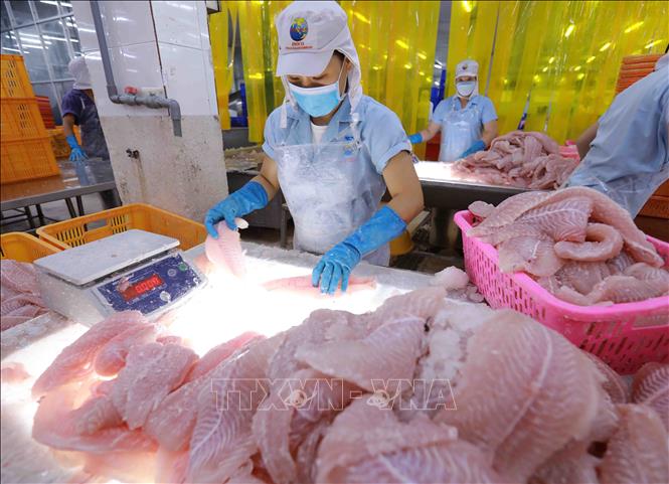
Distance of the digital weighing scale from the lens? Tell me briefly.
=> Somewhere near 814 mm.
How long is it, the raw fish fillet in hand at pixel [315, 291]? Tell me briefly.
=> Estimated 257 mm.
